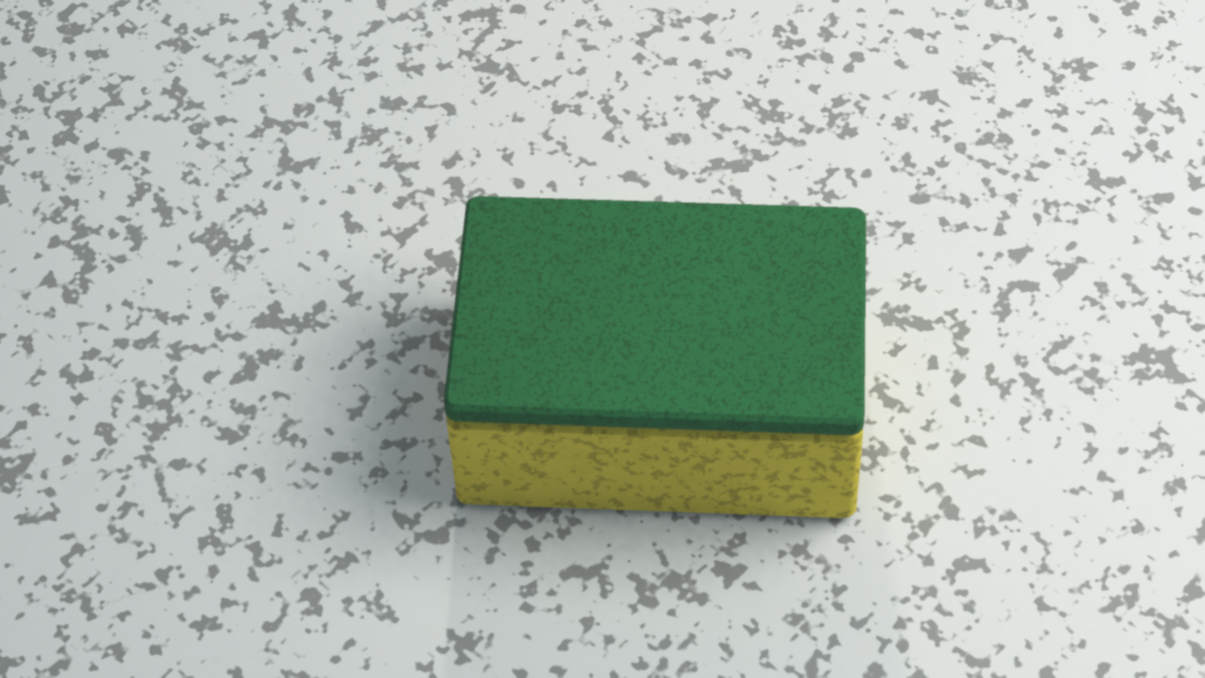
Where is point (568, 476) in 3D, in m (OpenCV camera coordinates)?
(-0.007, 0.030, 0.594)

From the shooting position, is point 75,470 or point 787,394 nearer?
point 787,394

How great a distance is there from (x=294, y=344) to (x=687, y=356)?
0.341 feet

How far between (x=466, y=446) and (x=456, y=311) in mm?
29

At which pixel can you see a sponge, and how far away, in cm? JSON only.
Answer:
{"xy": [658, 356], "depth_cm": 58.1}

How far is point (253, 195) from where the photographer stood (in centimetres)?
66.1

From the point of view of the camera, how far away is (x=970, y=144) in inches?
26.12

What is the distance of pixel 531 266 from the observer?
0.596 m

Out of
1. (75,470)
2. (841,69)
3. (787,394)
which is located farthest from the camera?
(841,69)

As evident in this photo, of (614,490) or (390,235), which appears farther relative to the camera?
(390,235)

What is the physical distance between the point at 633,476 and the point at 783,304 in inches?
1.93

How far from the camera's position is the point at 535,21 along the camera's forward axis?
27.17 inches

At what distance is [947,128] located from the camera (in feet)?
2.187

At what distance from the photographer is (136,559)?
603 millimetres

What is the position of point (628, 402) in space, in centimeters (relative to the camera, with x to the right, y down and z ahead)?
(0.5, 1.3, 57.5)

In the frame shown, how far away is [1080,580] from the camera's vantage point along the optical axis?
23.35 inches

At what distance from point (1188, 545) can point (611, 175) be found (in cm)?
16.4

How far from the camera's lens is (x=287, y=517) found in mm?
608
